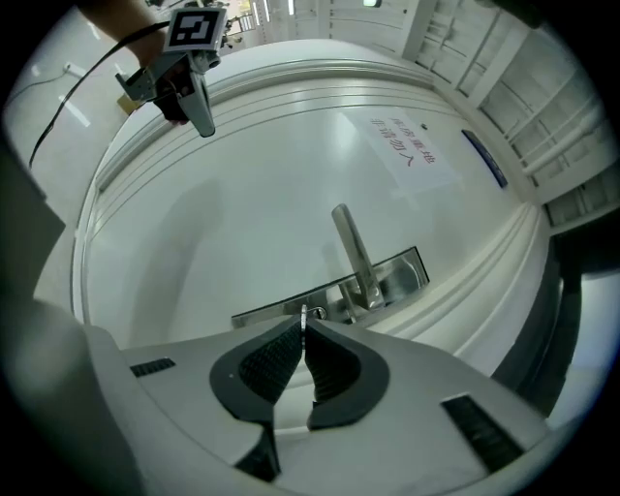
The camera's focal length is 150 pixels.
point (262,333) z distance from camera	7 centimeters
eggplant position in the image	No eggplant visible
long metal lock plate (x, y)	(401,269)
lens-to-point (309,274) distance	22 centimeters
